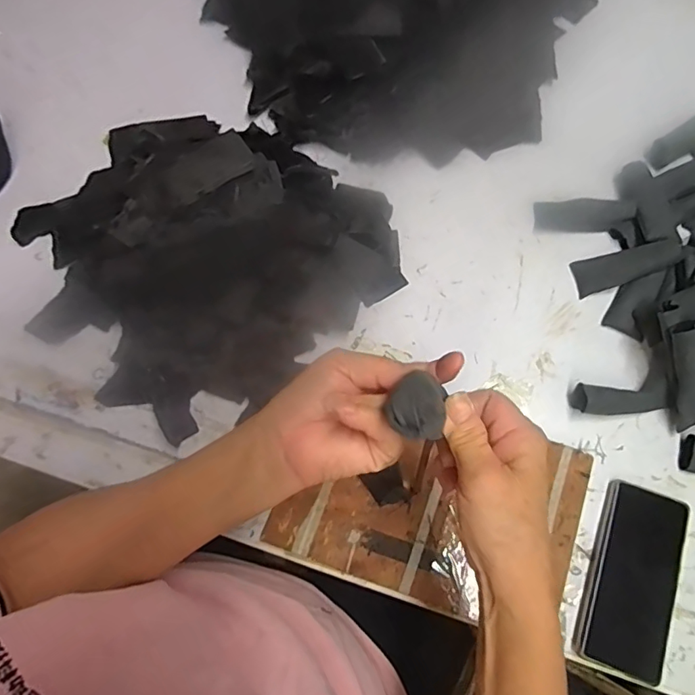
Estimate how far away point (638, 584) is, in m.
0.449
